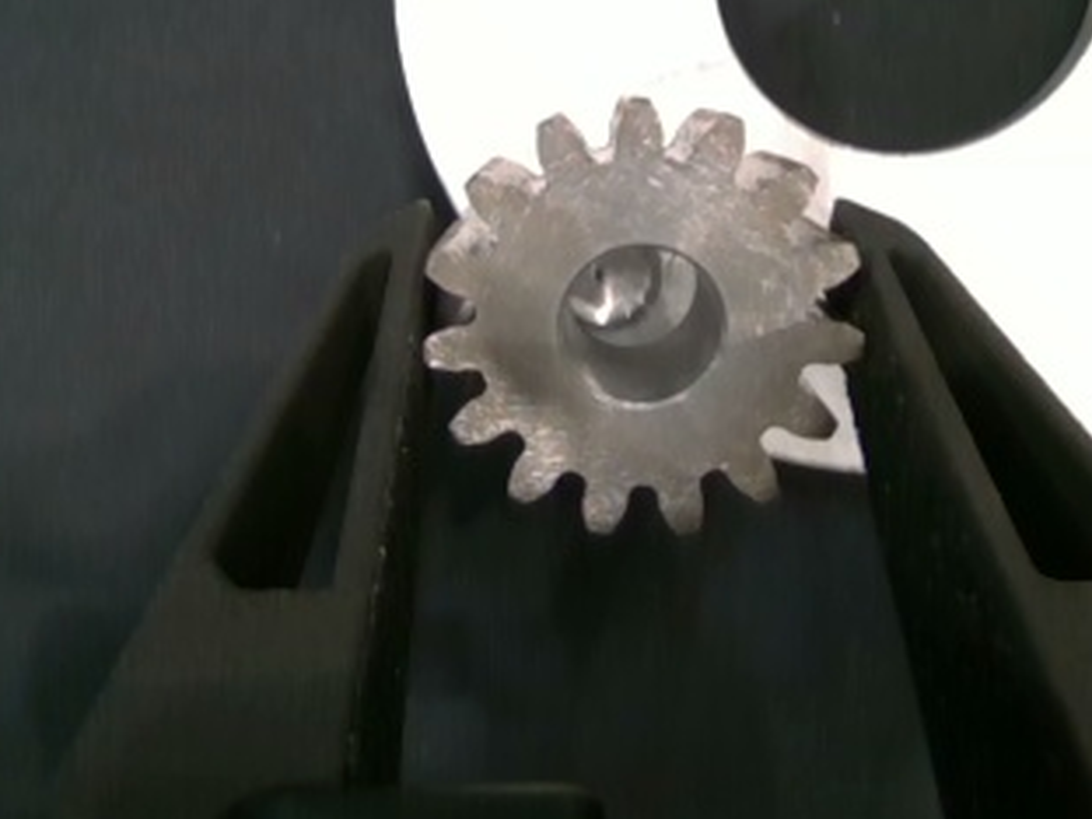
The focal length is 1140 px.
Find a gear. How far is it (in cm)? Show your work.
Location: (628, 309)
Edge pixels: (644, 99), (644, 484)
Apparent span = 484 − 99 = 385 px
Physical span ≈ 3.6 cm
Distance = focal length × physical span ÷ apparent span = 1140 × 3.6 ÷ 385 = 10.7 cm
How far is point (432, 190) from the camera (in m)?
0.166
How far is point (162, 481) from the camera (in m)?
0.180
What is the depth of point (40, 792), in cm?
19.2
